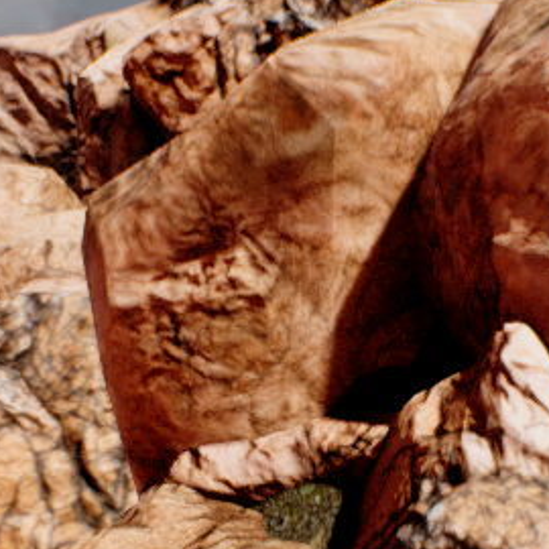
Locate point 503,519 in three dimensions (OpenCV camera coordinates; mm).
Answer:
(995, 1060, 2600)

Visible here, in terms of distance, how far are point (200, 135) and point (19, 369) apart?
59.3ft

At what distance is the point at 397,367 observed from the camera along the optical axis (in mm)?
4442

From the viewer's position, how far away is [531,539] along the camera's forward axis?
2.46m

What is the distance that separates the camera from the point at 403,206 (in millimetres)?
4722

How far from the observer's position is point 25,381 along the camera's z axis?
68.4ft

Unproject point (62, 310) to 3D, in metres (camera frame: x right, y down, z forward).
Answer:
(-6.54, 1.29, 21.38)

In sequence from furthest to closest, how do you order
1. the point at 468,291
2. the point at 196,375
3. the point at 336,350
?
the point at 196,375, the point at 336,350, the point at 468,291

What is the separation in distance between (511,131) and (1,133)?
3530 inches

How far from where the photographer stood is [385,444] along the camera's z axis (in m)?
3.82

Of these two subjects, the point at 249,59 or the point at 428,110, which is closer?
the point at 428,110

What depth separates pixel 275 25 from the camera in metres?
57.6

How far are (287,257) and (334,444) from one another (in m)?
1.42

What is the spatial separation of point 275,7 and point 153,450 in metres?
57.7

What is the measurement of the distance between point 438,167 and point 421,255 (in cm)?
80

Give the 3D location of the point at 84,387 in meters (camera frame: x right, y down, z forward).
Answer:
(-5.50, 3.43, 19.55)

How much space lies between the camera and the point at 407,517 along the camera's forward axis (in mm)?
2900

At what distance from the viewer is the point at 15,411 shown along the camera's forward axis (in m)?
19.5

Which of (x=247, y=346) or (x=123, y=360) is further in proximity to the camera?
(x=123, y=360)

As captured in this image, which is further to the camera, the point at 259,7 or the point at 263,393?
the point at 259,7

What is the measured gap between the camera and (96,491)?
1855 cm

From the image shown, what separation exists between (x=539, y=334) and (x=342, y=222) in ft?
5.63

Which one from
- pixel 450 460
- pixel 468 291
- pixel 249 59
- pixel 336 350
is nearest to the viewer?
pixel 450 460
